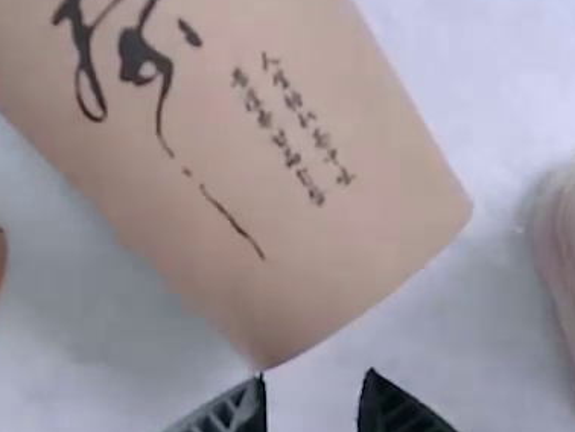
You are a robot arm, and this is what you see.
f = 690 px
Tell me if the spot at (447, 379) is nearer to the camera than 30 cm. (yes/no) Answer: Yes
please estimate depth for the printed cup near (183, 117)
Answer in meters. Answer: Approximately 0.105 m
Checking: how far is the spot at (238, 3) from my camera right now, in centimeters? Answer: Approximately 10.5 cm
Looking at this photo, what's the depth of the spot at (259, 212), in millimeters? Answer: Approximately 108 mm
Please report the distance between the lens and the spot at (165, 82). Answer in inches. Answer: Approximately 4.1 in
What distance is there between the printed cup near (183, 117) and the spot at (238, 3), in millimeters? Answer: Approximately 19 mm
